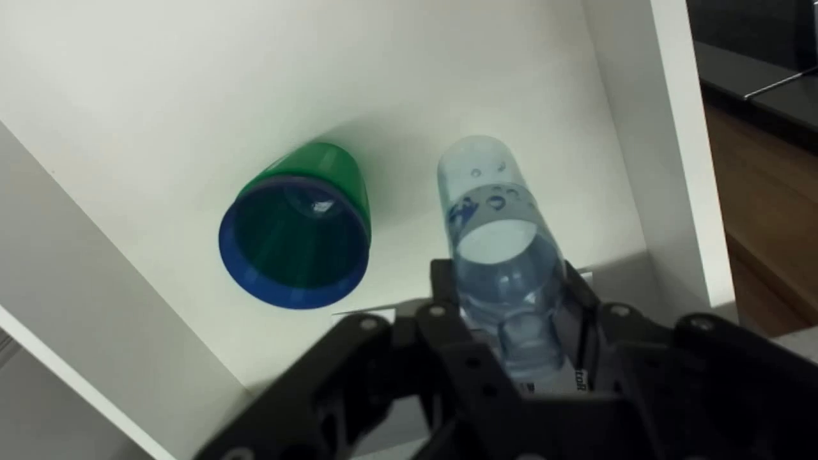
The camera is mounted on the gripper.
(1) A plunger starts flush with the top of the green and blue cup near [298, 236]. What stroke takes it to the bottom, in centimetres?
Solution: about 8.3 centimeters
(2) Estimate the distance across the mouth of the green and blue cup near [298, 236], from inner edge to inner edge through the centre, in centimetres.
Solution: about 7.3 centimeters
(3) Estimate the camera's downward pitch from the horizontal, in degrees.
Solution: about 60°
